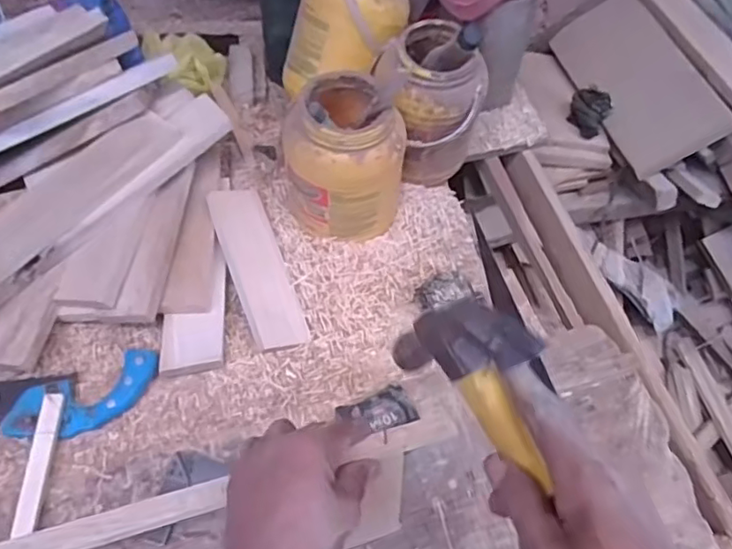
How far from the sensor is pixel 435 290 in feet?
2.71

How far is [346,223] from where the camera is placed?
82.3cm

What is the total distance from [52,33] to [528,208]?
2.470ft

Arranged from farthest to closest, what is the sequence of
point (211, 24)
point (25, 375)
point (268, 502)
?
1. point (211, 24)
2. point (25, 375)
3. point (268, 502)

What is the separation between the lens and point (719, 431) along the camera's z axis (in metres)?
1.30

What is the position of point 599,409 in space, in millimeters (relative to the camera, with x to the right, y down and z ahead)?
(288, 166, 742)

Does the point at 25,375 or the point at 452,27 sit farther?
the point at 452,27

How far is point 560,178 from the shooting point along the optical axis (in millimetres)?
1257

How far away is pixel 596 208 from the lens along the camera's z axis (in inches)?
51.32

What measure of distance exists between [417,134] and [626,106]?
0.60m

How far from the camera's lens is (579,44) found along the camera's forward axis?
1.32 meters

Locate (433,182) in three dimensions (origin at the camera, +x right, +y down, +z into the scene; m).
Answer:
(0.104, -0.143, 0.937)

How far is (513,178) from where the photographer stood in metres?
1.03

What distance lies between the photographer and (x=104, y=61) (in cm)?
82.0

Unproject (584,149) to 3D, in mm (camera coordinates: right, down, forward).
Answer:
(446, -255, 1233)

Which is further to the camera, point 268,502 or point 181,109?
point 181,109

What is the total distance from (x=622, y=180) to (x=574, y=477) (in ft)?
3.48

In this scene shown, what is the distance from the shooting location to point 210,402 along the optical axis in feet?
2.48

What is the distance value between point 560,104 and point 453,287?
624 mm

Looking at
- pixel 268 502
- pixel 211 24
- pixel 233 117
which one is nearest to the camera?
pixel 268 502

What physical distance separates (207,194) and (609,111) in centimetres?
83.1

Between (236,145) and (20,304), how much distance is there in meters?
0.37

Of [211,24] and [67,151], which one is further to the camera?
[211,24]
